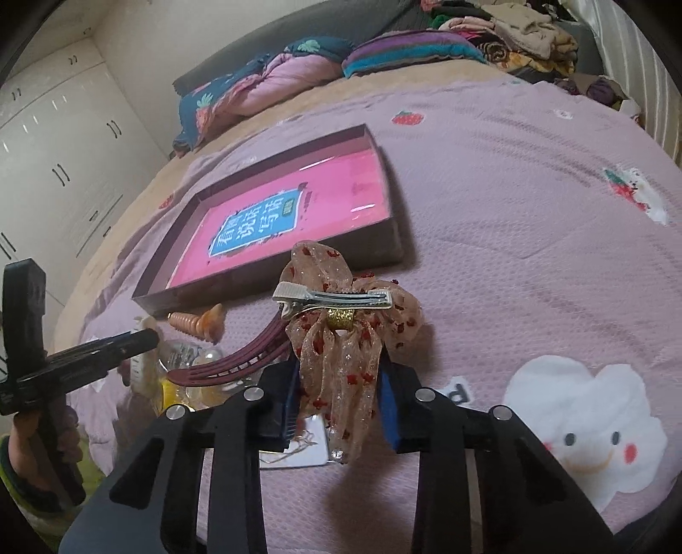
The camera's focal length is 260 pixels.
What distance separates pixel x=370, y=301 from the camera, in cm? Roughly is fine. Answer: About 11 cm from the camera.
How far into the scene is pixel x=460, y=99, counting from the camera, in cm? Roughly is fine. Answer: 36 cm from the camera.
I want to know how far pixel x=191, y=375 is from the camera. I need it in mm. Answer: I'd say 137 mm.
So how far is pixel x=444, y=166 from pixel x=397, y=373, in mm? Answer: roughly 234 mm
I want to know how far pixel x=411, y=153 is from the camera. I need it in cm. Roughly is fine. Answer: 28 cm or so.
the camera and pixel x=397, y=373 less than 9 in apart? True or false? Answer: true
